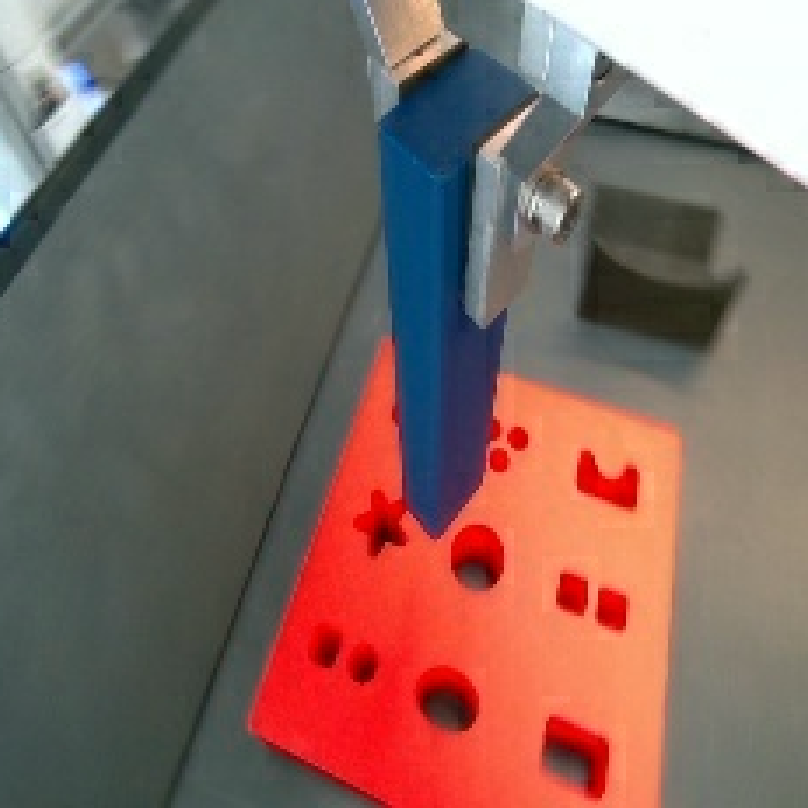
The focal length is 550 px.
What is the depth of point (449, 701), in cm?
35.9
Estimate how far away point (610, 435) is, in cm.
39.6
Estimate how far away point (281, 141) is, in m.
0.489
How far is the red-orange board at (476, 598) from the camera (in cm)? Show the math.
Real span ≈ 22.5 cm
Edge pixels: (314, 548), (665, 657)
Span in the image = sqrt((665 - 314)^2 + (657 - 548)^2) = 368 px
Depth = focal length * real span / span in the image = 550 * 22.5 / 368 = 33.6 cm
